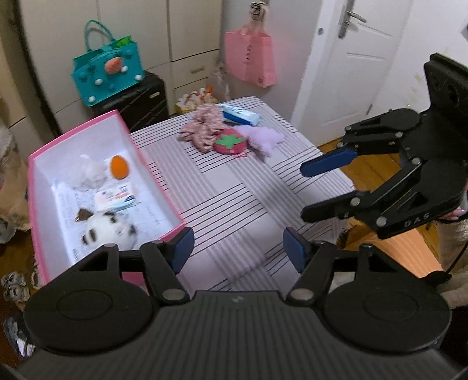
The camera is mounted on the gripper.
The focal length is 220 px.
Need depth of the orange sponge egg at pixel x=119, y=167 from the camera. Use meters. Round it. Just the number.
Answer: 0.38
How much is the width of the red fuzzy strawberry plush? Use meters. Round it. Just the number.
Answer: 0.06
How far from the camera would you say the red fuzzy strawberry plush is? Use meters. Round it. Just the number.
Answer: 0.44
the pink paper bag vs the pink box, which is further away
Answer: pink paper bag
